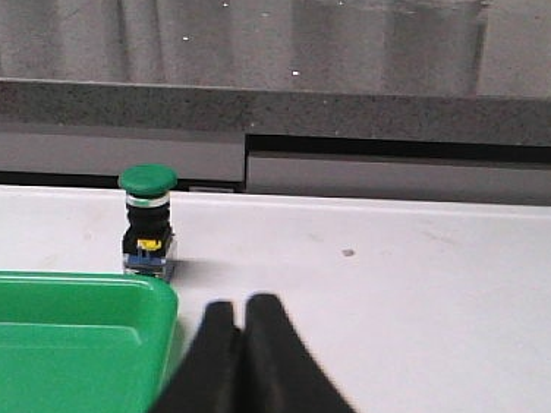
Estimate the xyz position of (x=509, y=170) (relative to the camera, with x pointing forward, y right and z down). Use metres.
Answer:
(0.604, 0.193, -0.030)

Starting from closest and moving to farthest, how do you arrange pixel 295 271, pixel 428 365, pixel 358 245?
pixel 428 365 < pixel 295 271 < pixel 358 245

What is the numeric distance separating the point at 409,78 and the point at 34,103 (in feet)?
1.043

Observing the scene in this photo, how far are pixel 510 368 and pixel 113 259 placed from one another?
0.891 feet

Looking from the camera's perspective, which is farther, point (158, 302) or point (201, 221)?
point (201, 221)

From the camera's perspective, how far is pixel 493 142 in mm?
584

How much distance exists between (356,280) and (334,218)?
0.295ft

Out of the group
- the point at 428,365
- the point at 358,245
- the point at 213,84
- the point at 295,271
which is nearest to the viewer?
the point at 428,365

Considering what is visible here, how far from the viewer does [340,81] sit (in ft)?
1.974

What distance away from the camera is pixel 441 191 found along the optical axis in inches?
24.31

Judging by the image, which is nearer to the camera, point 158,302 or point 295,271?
point 158,302

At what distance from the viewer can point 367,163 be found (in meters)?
0.607

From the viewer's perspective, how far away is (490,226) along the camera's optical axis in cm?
57.9

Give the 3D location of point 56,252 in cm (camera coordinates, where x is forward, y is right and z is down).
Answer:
(52.4, -16.0, 3.4)

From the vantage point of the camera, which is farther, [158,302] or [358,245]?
[358,245]

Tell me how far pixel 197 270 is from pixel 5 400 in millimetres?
160

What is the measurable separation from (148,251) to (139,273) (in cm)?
2.1

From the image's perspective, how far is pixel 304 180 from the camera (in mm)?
618

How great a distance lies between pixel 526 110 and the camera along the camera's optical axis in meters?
0.571

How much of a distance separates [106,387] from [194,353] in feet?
1.071

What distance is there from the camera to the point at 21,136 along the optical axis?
1.983ft

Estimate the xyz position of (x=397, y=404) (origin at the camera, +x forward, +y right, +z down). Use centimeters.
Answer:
(39.7, 6.5, 10.6)

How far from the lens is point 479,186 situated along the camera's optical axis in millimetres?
614
